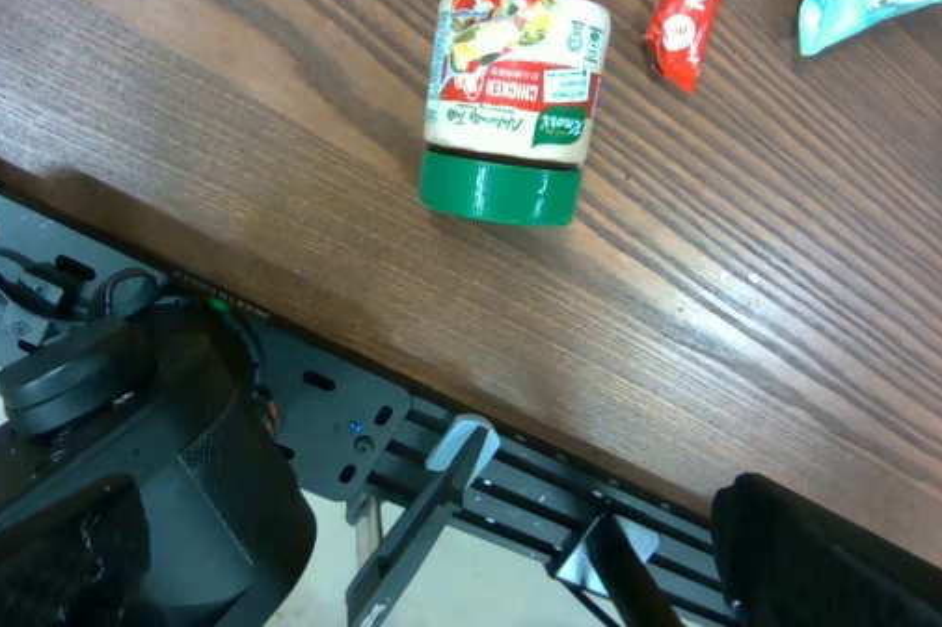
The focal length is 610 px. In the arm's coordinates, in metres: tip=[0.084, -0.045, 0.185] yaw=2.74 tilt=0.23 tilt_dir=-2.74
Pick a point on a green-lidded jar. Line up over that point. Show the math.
Green-lidded jar: pixel (522, 30)
Going straight down, the gripper lands at: (367, 243)
Error right in the image ≈ 0.052 m
Error up in the image ≈ 0.088 m
Image right, in the arm's axes = (cos(yaw), sin(yaw)) = (cos(2.74), sin(2.74)) = (-0.920, 0.391)
Image up, in the arm's axes = (-sin(yaw), cos(yaw)) = (-0.391, -0.920)
Move = error right × image right + error up × image up = 0.052 × (-0.920, 0.391) + 0.088 × (-0.391, -0.920) = (-0.082, -0.061) m
Target = tip + move = (0.084, -0.045) + (-0.082, -0.061) = (0.002, -0.106) m
Length of the move = √((-0.082)² + (-0.061)²) = 0.102 m
Lined up already (within 0.02 m)? 0.102 ≥ 0.02, so no
